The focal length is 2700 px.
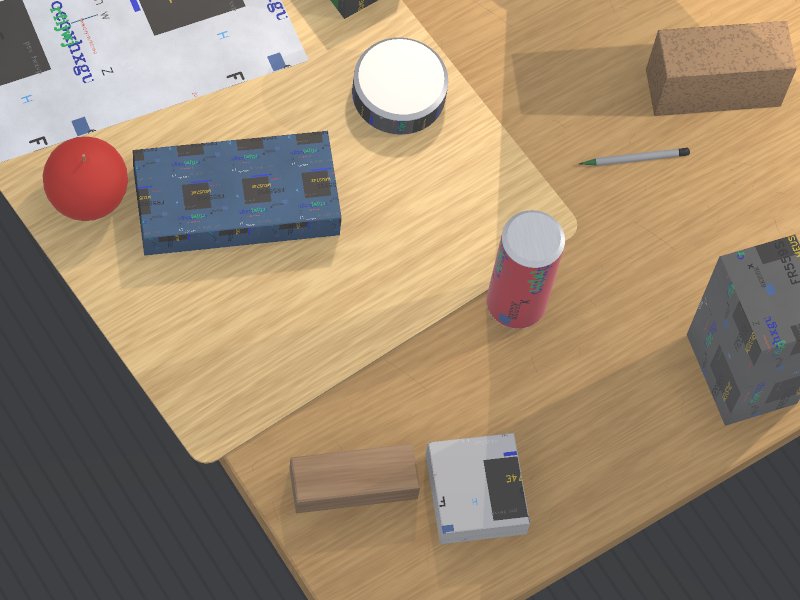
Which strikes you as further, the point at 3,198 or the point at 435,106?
the point at 3,198

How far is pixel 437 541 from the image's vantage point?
2276mm

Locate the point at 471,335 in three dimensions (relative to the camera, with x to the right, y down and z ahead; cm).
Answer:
(6.2, 3.1, 235.7)

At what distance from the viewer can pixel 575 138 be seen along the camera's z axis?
2446 millimetres

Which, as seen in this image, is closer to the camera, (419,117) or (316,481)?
(316,481)

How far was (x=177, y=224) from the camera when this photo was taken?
7.670 feet

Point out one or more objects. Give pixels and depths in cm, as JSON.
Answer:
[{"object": "box", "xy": [720, 68], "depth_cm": 240.2}, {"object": "block", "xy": [354, 478], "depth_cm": 226.2}]

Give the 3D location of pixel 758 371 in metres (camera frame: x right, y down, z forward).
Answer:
(0.296, 0.059, 2.235)

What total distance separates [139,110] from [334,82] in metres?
0.178

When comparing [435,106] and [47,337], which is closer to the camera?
[435,106]

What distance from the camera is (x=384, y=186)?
2.408 meters

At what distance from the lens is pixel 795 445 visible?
3.202 meters

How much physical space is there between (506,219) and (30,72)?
448mm

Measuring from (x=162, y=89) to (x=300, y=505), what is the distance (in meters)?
0.421

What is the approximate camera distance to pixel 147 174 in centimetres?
235.6

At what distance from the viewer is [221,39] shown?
2458mm

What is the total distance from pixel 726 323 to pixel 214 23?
55.8cm

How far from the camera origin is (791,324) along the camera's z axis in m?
2.204
